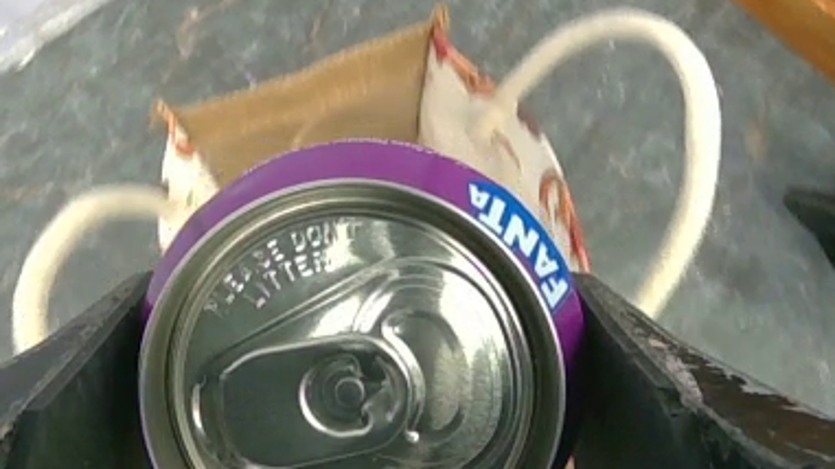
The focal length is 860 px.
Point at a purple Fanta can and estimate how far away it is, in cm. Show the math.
Position in the image: (323, 310)
Edge pixels: (142, 351), (565, 392)
Size in the image = sqrt((565 - 142)^2 + (392 - 351)^2) = 425 px
True size ≈ 5.5 cm
Depth = focal length * true size / size in the image = 860 * 5.5 / 425 = 11.1 cm
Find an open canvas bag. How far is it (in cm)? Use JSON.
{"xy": [296, 121], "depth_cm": 37.0}
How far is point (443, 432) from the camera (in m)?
0.11
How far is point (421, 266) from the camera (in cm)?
10.9
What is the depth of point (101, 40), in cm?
54.5
